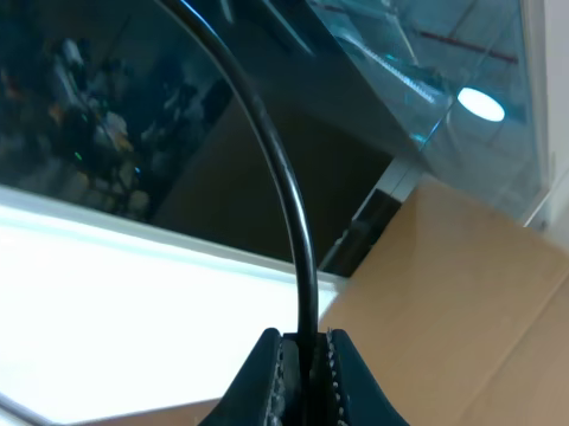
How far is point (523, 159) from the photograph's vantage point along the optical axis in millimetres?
1748

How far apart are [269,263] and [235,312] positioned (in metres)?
0.129

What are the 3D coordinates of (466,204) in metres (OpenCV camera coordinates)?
(0.456, -0.022, 0.938)

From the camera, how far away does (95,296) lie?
1.915 feet

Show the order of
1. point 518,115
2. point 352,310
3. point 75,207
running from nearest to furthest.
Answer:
point 75,207, point 352,310, point 518,115

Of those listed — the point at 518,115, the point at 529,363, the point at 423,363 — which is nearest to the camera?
the point at 529,363

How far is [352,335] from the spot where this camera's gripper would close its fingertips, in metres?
1.001

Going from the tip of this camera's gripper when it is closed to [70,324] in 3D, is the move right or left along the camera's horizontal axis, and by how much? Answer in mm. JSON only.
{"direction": "left", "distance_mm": 319}

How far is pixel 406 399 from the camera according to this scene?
91.3 centimetres

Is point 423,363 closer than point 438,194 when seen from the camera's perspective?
Yes

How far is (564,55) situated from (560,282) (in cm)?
83.7

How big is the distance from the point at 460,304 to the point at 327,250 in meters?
0.400

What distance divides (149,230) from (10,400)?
12.35 inches

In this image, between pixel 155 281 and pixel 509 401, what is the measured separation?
76.5 cm

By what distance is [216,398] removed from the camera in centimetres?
97.4

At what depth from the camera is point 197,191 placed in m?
1.198

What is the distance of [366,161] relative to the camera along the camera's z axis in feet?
3.681

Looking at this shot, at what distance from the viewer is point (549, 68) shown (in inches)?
45.88

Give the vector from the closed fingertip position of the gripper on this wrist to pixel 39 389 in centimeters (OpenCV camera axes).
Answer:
(-37.8, 23.7, 51.1)

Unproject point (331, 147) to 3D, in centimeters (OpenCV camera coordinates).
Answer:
(13.5, -19.0, 110.6)

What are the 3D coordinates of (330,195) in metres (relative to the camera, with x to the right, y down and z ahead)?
(0.134, -0.050, 1.126)

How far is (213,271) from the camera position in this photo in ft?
2.371

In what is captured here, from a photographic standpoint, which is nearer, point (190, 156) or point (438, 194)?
point (438, 194)

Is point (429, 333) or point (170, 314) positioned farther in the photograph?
point (429, 333)

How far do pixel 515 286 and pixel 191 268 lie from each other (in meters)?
0.702

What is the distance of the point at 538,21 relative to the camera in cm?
98.7

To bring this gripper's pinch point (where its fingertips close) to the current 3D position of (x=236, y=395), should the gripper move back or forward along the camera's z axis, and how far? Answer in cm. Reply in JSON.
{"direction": "back", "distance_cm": 3.3}
